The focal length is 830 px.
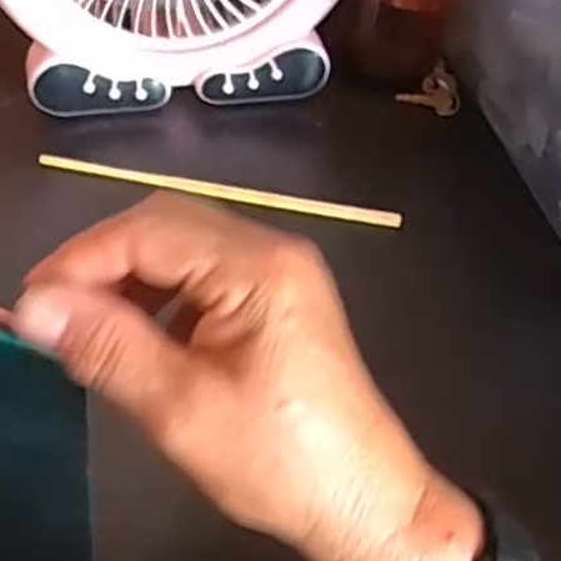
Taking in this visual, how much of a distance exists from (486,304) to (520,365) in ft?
0.158

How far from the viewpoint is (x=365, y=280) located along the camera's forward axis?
0.637 metres

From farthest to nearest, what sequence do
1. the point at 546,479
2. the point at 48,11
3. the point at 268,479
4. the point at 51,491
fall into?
1. the point at 546,479
2. the point at 48,11
3. the point at 51,491
4. the point at 268,479

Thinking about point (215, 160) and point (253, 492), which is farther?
point (215, 160)

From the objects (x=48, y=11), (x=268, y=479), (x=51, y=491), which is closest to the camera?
(x=268, y=479)

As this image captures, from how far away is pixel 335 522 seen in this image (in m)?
0.242

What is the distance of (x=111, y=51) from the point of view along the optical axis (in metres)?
0.526

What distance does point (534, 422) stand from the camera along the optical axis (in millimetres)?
581

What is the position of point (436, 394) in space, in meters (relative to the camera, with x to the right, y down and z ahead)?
(0.115, 0.084, 0.624)

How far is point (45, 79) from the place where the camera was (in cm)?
52.6

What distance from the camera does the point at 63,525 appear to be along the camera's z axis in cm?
29.3

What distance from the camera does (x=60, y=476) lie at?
28.3 centimetres

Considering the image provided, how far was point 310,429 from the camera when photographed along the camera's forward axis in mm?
236

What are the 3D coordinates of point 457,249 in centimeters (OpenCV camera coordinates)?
(12.8, -2.3, 60.5)

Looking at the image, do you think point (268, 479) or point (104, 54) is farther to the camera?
point (104, 54)

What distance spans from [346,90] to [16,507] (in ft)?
1.305

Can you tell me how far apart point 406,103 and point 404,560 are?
410mm

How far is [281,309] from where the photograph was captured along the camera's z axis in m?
0.237

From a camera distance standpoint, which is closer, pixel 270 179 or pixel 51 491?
pixel 51 491

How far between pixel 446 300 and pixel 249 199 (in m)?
0.186

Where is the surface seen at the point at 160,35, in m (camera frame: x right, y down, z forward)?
(-0.078, -0.159, 0.534)

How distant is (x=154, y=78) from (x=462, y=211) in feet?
0.774
